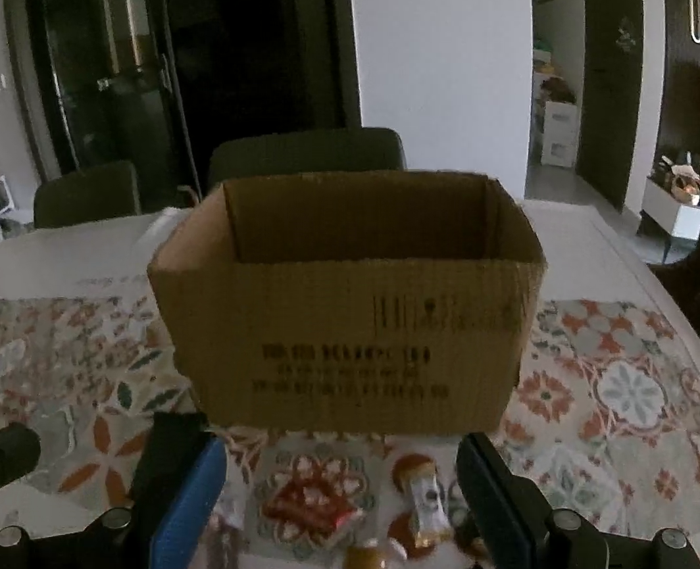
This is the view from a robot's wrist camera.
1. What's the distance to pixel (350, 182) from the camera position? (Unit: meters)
0.324 m
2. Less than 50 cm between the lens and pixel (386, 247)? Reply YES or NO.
YES
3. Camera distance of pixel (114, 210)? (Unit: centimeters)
76.9 cm
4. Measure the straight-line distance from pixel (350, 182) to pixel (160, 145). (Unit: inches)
61.2 in
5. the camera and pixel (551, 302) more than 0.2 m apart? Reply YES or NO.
YES
